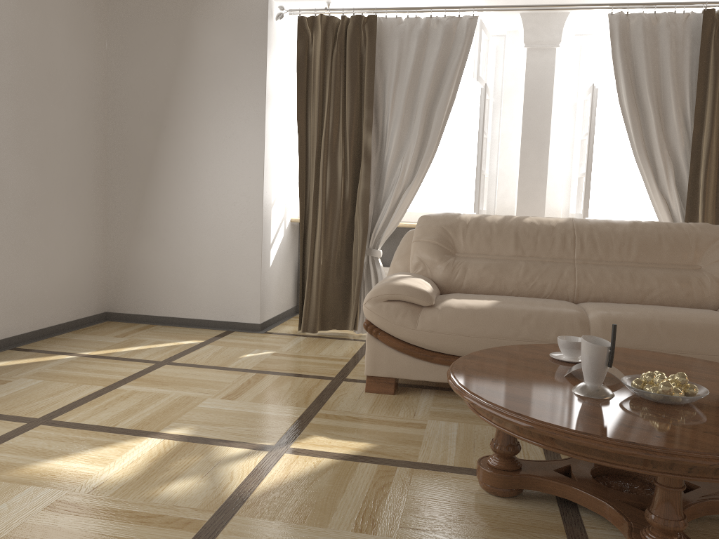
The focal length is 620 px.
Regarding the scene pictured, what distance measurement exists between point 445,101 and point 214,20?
1676 millimetres

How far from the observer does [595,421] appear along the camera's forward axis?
1557 mm

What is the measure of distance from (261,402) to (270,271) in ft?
6.01

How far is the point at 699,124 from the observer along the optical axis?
3859 mm

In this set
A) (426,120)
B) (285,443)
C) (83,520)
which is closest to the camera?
(83,520)

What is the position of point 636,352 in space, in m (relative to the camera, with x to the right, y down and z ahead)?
(1.06, 0.32, 2.39)

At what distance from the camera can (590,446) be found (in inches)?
57.2

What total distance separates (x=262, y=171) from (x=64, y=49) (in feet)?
4.80

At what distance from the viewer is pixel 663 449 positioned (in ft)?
4.59

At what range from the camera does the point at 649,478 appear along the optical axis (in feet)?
6.64

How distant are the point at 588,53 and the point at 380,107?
1.74 meters

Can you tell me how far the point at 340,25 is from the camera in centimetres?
421

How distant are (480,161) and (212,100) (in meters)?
1.91

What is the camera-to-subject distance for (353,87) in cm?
424

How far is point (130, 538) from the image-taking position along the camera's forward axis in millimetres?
1655

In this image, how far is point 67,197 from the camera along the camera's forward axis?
13.5 feet

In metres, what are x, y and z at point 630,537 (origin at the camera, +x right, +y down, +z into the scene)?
(0.70, 0.69, 1.60)

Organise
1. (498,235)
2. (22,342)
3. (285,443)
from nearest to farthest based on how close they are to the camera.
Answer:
(285,443) → (498,235) → (22,342)

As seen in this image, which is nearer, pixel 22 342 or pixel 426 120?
pixel 22 342

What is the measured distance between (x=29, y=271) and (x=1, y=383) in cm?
104

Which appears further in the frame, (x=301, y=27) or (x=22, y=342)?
(x=301, y=27)

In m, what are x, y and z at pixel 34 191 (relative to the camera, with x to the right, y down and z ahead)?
(-1.99, -0.47, 3.81)

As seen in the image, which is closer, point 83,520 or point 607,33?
point 83,520
